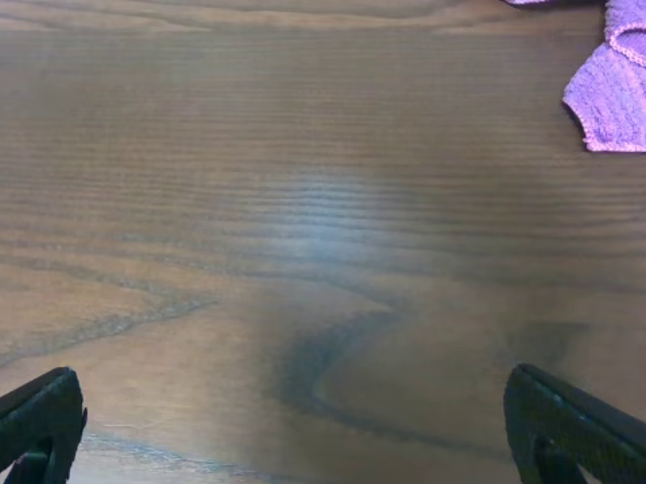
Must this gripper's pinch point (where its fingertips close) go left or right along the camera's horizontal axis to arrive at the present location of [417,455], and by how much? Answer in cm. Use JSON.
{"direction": "right", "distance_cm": 4.3}

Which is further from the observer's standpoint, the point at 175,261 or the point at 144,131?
the point at 144,131

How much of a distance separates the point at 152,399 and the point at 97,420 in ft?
0.074

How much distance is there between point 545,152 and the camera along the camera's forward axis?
0.230 metres

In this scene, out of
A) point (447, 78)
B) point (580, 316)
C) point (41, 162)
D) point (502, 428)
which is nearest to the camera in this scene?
point (502, 428)

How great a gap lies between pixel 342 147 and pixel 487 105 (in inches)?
3.32

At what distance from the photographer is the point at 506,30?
0.273 m

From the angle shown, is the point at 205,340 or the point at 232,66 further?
the point at 232,66

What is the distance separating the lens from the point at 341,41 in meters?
0.268

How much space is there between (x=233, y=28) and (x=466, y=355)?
0.233 meters

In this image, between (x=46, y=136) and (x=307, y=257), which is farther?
(x=46, y=136)

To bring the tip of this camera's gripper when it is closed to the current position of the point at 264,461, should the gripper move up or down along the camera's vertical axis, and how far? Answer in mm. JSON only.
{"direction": "down", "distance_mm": 48}

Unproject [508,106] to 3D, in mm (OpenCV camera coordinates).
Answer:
(99, -73, 244)

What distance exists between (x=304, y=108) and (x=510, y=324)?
150 millimetres

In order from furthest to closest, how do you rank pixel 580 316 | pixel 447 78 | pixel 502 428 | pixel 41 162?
1. pixel 447 78
2. pixel 41 162
3. pixel 580 316
4. pixel 502 428

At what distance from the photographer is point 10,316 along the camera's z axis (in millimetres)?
184

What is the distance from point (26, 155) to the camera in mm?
224

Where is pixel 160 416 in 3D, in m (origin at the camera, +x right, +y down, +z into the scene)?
(-0.064, 0.069, 0.167)

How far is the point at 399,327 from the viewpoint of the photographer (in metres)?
0.187

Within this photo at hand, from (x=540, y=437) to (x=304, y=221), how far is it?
0.469 feet

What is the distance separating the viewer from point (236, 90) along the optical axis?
248 millimetres

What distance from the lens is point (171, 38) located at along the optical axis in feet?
0.877

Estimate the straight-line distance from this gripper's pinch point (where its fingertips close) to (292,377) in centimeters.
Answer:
8.4

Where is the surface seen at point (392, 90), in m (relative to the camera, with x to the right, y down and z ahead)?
(0.038, -0.085, 0.249)

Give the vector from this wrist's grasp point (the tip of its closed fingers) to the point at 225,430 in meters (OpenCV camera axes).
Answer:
(-0.030, 0.039, 0.071)

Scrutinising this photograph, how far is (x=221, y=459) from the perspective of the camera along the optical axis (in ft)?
0.529

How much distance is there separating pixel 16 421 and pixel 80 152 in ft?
0.626
